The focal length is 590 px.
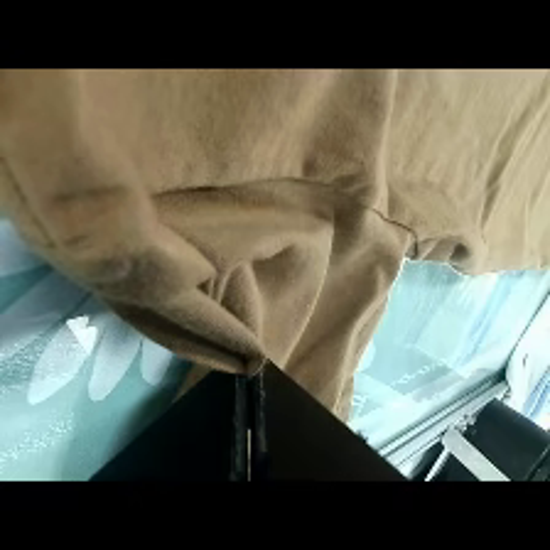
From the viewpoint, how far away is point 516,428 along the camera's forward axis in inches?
22.81

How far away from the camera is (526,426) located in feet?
1.90

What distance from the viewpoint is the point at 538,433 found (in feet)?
1.88

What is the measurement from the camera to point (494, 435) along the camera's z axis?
585 millimetres

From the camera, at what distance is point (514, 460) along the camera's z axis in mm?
566

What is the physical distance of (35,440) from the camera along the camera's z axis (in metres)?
0.16

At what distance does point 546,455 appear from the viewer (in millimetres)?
562
